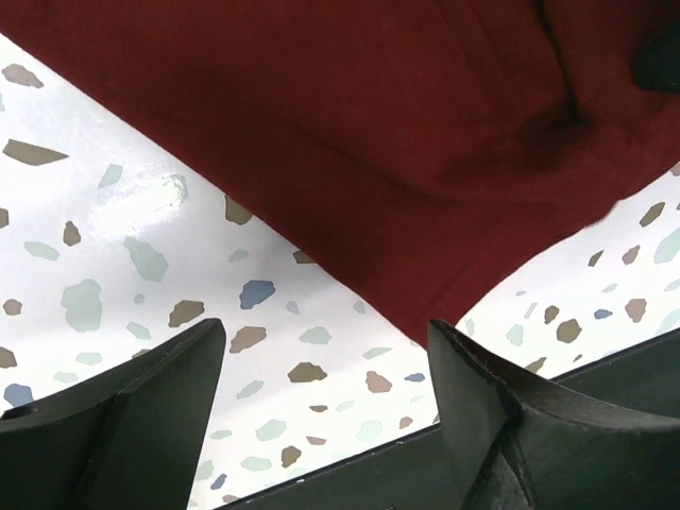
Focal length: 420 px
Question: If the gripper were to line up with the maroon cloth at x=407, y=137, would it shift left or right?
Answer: right

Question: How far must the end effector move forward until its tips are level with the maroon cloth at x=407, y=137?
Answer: 5.8 cm

